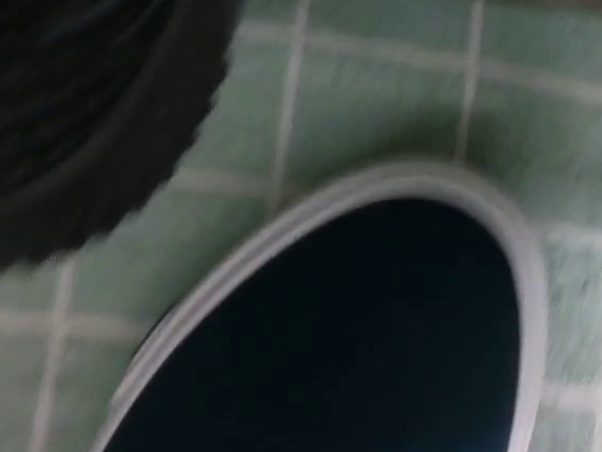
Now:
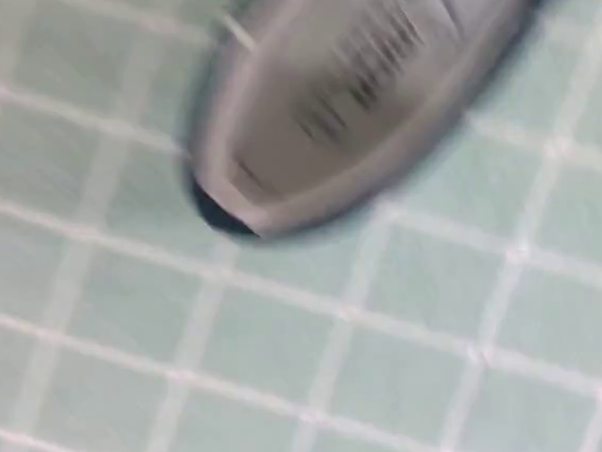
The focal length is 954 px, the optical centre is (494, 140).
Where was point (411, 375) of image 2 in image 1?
out of view
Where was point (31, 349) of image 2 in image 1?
out of view
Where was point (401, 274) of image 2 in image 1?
out of view
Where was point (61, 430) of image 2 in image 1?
out of view
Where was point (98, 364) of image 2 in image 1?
out of view
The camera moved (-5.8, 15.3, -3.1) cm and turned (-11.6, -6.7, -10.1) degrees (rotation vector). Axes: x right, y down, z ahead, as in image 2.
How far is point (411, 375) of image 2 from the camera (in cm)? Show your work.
Same point in image 1: out of view, so can't triangulate
Depth ≈ 33.5 cm
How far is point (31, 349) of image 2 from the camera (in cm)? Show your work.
Same point in image 1: out of view, so can't triangulate
Depth ≈ 34.1 cm
